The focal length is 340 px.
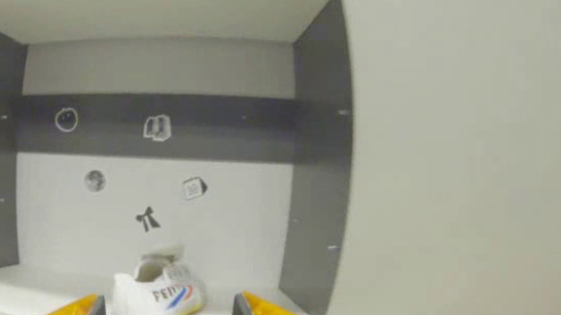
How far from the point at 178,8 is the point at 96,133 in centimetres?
26.9

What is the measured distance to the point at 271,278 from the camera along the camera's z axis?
542mm

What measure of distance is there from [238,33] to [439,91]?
0.41m

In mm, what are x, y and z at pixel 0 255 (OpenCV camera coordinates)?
(-452, 192, 378)

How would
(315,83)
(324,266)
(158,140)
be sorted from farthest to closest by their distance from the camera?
1. (158,140)
2. (315,83)
3. (324,266)

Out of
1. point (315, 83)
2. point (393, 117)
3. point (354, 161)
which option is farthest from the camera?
point (315, 83)

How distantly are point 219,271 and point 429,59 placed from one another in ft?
1.59

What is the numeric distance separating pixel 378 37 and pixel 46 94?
1.743 ft

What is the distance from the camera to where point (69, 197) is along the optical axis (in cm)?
47.0

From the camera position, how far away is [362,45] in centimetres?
26.6

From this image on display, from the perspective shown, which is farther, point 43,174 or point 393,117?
point 43,174

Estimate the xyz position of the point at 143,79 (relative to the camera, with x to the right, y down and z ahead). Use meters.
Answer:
(-0.220, -0.151, 0.500)

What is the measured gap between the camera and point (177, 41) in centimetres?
51.5

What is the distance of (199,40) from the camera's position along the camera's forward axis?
20.56 inches

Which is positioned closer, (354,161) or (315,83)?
(354,161)

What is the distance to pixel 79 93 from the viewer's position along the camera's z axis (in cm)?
47.6

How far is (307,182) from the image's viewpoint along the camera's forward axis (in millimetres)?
464

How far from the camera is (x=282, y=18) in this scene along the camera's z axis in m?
0.46

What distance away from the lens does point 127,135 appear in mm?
493

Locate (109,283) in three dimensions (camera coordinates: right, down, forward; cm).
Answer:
(-26.0, 23.4, 44.0)

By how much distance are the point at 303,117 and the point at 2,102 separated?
49.2 centimetres

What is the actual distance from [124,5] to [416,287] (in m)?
0.49
